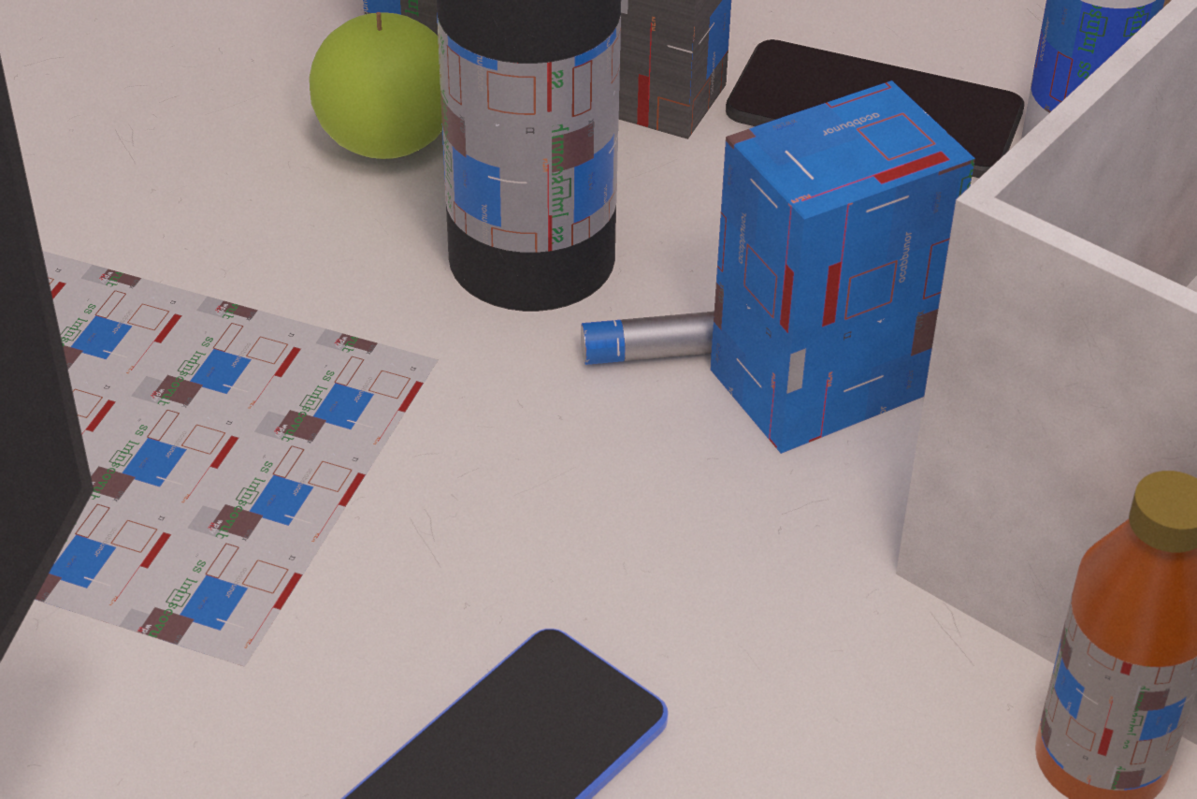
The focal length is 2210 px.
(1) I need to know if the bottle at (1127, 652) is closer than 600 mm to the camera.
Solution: Nope
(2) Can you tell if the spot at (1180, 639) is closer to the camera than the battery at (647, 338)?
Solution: Yep
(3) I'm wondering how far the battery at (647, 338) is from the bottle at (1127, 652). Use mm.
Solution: 330
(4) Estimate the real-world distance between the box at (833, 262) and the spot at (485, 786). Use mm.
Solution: 279
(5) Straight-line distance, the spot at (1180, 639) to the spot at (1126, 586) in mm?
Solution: 29
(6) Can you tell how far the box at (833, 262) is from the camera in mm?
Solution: 991
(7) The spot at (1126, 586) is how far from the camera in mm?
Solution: 841
